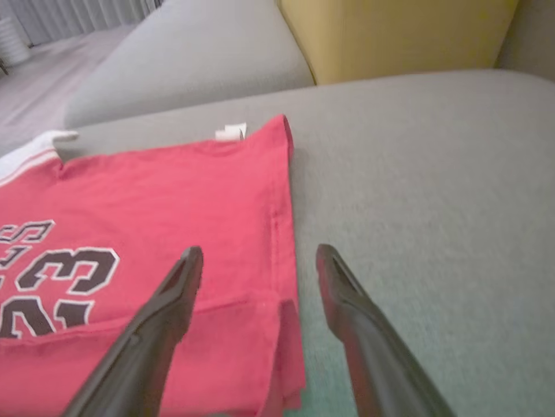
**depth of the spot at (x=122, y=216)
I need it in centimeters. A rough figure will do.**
About 24 cm from the camera.

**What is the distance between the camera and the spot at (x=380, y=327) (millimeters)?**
I'd say 72 mm.

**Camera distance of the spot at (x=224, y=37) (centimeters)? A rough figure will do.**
About 71 cm.

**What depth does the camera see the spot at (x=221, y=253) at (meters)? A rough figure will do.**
It's about 0.20 m away.

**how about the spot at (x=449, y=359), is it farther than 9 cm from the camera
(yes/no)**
Yes.

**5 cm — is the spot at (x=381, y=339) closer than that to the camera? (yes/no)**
No.

